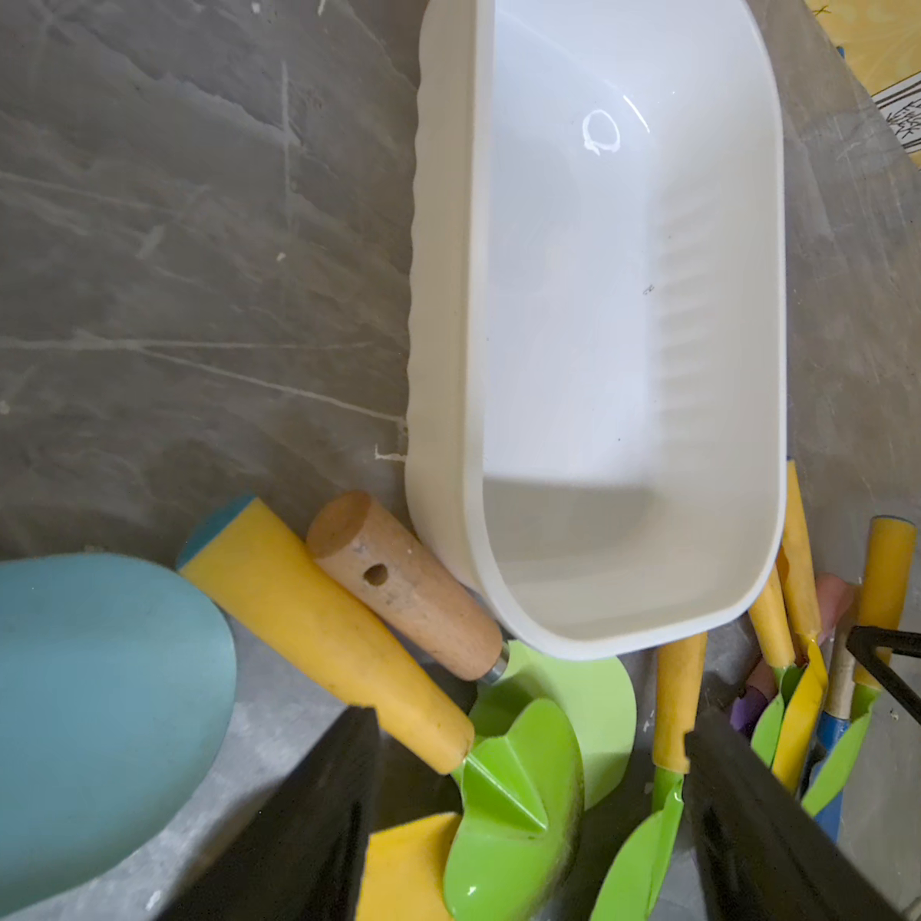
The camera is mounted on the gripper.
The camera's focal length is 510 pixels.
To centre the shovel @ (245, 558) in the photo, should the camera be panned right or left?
left

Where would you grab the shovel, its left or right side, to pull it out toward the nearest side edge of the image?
left

